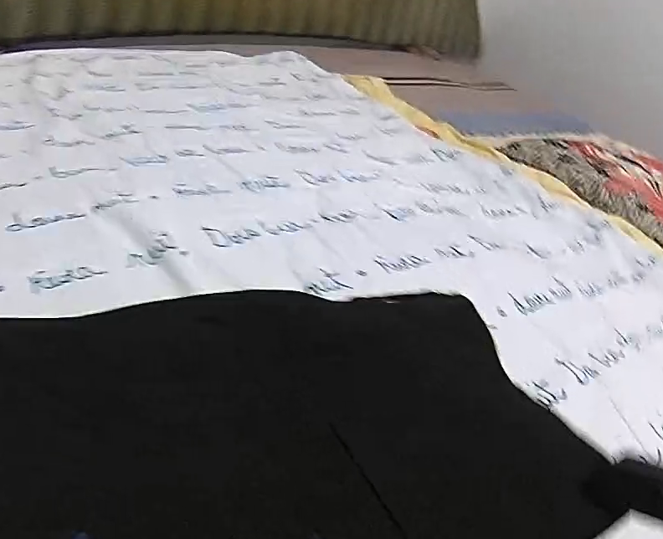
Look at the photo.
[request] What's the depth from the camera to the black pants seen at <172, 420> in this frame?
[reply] Close to 9.3 inches.
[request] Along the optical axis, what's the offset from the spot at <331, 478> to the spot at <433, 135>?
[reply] The spot at <433, 135> is farther by 23.2 inches.
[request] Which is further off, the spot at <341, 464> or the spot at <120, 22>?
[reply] That's the spot at <120, 22>.
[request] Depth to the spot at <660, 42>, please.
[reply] Roughly 62.9 inches.
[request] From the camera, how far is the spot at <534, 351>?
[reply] The spot at <534, 351> sits about 14.9 inches away.
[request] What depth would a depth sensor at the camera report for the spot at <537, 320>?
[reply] 16.4 inches.
